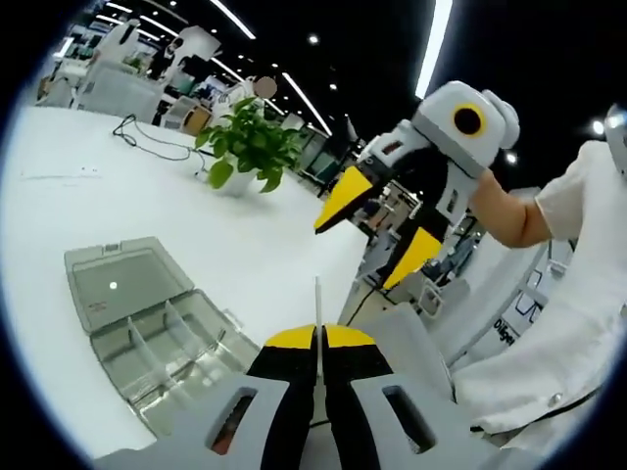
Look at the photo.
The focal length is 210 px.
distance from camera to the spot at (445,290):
220 cm.
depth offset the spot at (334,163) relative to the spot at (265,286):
165 cm.
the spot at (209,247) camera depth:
36 cm.
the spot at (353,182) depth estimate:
13 cm.
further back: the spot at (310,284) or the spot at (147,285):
The spot at (310,284).
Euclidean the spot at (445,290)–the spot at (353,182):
272 cm.
